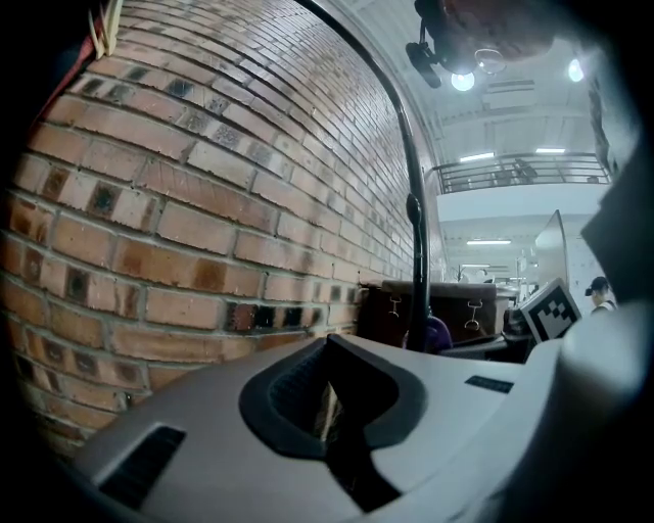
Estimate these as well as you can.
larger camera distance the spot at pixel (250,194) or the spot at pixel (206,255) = The spot at pixel (250,194)
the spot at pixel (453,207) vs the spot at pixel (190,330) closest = The spot at pixel (190,330)
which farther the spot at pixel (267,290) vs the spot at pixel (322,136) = The spot at pixel (322,136)
